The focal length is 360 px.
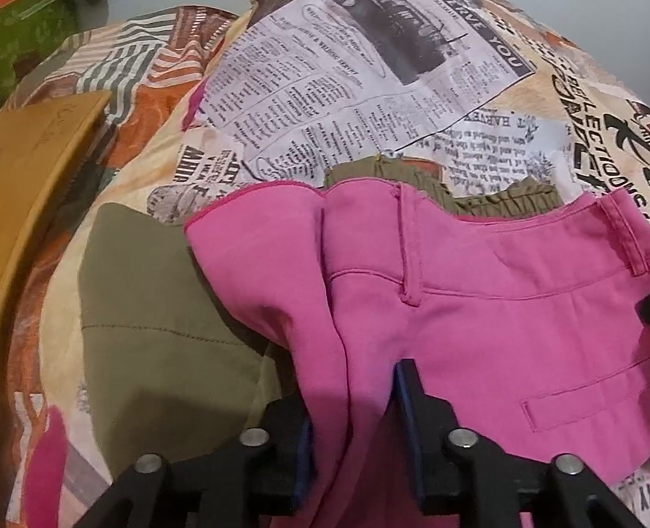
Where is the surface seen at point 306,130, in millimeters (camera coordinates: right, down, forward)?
(-14, -92, 232)

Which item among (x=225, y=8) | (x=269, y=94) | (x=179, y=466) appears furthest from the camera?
(x=225, y=8)

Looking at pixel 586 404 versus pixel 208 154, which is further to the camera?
pixel 208 154

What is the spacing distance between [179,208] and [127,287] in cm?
7.2

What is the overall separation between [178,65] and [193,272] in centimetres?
46.1

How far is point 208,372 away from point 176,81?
46.9 centimetres

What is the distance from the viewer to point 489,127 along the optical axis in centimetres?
28.1

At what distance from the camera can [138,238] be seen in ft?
0.48

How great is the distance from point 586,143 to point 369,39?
249mm

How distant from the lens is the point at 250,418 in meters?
0.12

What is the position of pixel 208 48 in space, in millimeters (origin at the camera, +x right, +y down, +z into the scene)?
(-193, -342, 465)

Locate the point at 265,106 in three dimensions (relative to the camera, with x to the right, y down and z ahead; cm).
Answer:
(-4.6, -11.7, 24.3)

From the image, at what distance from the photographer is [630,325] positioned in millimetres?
132

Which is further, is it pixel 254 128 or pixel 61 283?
pixel 254 128

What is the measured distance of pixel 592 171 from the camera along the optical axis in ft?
0.88

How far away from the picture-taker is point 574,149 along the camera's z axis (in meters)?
0.27

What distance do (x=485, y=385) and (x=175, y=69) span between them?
21.78 inches

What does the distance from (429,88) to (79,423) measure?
0.34 meters

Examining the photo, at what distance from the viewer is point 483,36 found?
0.28 m

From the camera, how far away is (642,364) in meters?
0.12

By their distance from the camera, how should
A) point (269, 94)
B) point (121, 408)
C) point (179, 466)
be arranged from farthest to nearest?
point (269, 94)
point (121, 408)
point (179, 466)

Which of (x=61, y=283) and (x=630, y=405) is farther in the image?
(x=61, y=283)

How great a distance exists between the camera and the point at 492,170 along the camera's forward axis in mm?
275
